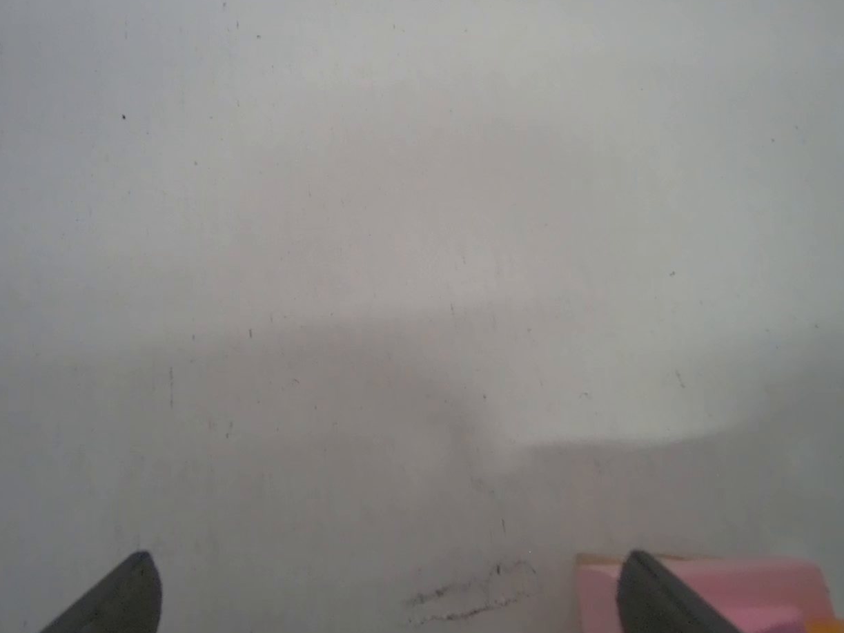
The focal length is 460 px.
[INFO] pink slab (x, y): (x=598, y=605)
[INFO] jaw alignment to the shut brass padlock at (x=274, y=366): No shut brass padlock visible
